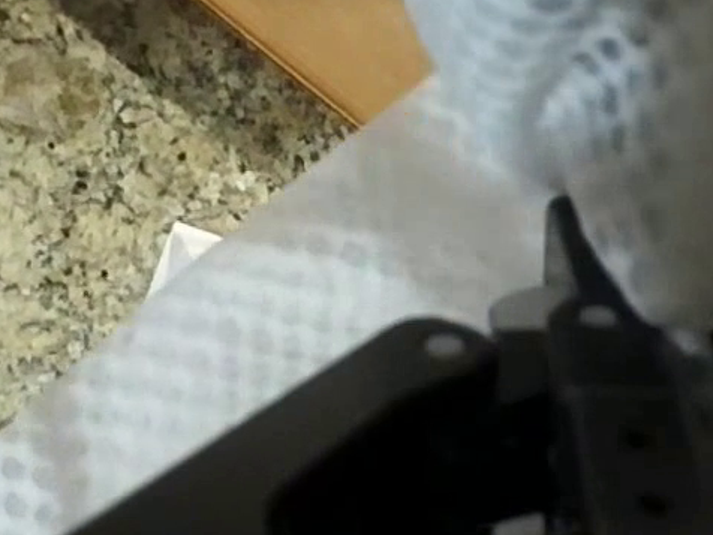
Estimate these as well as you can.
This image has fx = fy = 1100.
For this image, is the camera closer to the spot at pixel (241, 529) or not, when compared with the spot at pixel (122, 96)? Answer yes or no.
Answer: yes
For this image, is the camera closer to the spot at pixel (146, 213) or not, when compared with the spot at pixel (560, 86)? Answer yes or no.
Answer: no
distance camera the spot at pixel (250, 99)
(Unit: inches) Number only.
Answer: 26.3
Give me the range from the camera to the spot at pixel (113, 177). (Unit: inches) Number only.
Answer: 25.8
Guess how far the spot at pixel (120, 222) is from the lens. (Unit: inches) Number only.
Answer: 25.9
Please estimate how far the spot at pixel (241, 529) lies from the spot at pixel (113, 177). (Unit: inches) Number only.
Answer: 22.8
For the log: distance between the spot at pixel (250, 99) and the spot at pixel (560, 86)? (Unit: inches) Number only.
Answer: 21.4
